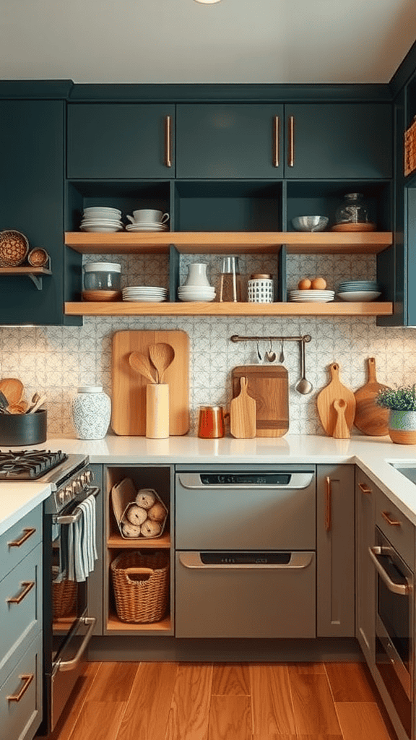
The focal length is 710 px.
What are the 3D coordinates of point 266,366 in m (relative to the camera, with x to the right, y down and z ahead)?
(0.29, -0.02, 3.59)

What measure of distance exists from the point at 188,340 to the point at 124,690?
1629 millimetres

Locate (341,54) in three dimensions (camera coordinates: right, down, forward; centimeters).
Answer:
(54, -128, 288)

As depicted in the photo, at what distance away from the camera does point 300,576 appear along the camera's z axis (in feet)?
9.75

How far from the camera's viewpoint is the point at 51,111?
324 cm

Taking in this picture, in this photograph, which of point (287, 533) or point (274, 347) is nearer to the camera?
point (287, 533)

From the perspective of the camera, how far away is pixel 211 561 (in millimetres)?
2992

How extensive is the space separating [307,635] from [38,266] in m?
1.98

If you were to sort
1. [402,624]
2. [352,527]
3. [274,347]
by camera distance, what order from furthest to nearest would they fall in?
[274,347], [352,527], [402,624]

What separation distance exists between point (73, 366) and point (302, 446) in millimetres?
1246

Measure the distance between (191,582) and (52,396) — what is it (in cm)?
123

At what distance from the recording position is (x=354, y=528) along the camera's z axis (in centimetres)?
296

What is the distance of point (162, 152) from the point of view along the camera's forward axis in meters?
3.25

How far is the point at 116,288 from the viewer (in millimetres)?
3424

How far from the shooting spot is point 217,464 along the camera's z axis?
2969 mm

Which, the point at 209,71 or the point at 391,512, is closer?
the point at 391,512

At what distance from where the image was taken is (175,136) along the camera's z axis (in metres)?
3.25

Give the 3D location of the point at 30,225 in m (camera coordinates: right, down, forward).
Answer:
(-0.81, -0.66, 3.27)

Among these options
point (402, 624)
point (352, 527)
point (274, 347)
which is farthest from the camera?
point (274, 347)

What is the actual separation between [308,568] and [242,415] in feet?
2.63

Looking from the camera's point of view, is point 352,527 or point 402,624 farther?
point 352,527

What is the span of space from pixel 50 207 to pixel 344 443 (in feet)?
5.70

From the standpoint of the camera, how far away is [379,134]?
3232 mm
